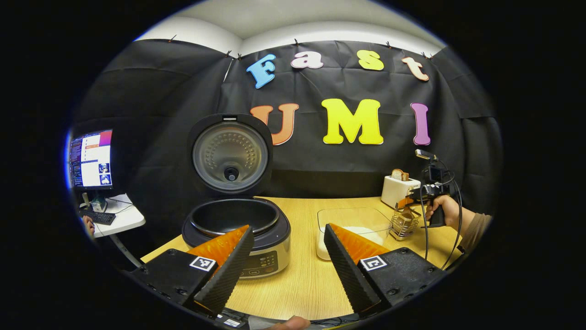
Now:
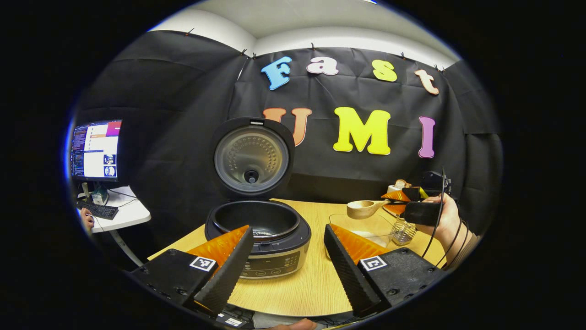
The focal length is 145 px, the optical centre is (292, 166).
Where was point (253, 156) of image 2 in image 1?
[231, 153]
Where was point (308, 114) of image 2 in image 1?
[295, 109]
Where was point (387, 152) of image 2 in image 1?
[380, 141]
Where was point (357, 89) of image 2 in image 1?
[343, 80]
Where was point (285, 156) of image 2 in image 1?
[264, 151]
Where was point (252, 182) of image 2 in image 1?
[232, 179]
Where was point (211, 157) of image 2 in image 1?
[190, 157]
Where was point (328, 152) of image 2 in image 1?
[318, 145]
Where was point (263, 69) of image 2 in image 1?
[249, 69]
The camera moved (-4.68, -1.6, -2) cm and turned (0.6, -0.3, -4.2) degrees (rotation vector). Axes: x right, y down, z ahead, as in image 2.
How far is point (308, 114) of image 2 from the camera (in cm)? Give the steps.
In image 1: (295, 109)
Lens distortion: too large to triangulate
Depth: about 80.8 cm
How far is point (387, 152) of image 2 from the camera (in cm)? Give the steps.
In image 1: (380, 141)
Lens distortion: too large to triangulate
Depth: about 65.7 cm
